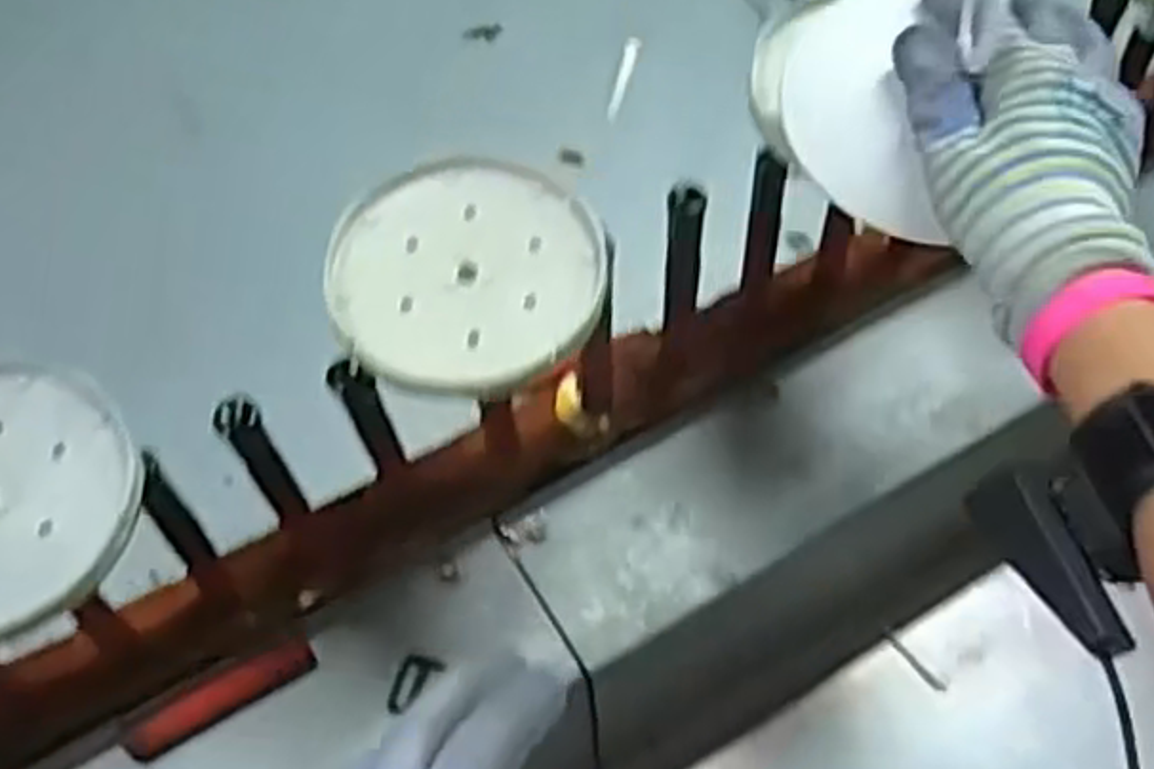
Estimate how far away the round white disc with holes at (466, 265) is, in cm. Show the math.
Opposite edges: (323, 279), (610, 279)
Actual span across the view ≈ 11.8 cm
Span in pixels = 610 − 323 = 287 px
Focal length ≈ 1250 px
Depth = focal length × actual span ÷ span in pixels = 1250 × 11.8 ÷ 287 = 51.4 cm
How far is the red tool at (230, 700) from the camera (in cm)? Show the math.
Opposite edges: (125, 749), (311, 646)
Actual span across the view ≈ 10.2 cm
Span in pixels = √((311 − 125)² + (749 − 646)²) = 213 px
Depth = focal length × actual span ÷ span in pixels = 1250 × 10.2 ÷ 213 = 59.9 cm
